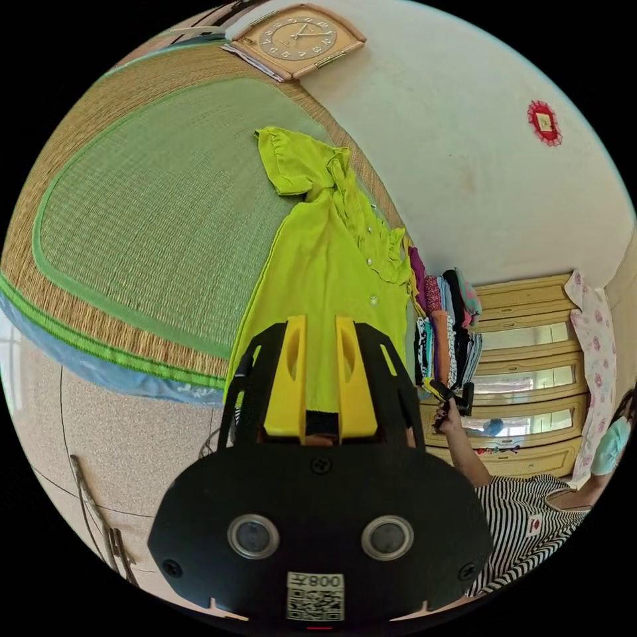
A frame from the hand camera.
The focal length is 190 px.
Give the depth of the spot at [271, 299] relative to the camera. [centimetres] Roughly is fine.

25 cm, roughly.

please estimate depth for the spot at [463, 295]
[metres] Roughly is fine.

Its depth is about 1.06 m.

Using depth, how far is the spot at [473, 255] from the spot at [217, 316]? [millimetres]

About 1646 mm.

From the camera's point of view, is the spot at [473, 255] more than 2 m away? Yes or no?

no

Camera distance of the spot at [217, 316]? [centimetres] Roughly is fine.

The depth is 20 cm.

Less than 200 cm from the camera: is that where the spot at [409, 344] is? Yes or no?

yes

